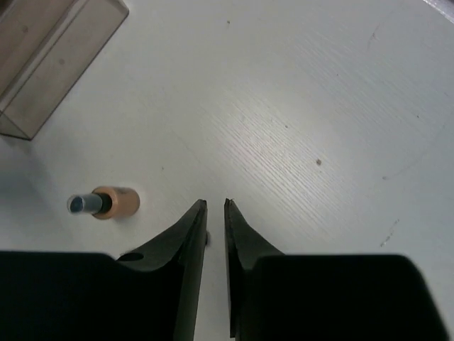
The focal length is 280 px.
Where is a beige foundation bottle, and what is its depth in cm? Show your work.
Location: (106, 202)
Opposite edges: (103, 186), (103, 219)
Apparent size = 219 - 186 = 33 px
True size ≈ 3.5 cm
Depth = focal length * true size / apparent size = 280 * 3.5 / 33 = 29.7 cm
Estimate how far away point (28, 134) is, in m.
0.379
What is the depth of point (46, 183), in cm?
36.9
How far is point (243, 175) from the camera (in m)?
0.331
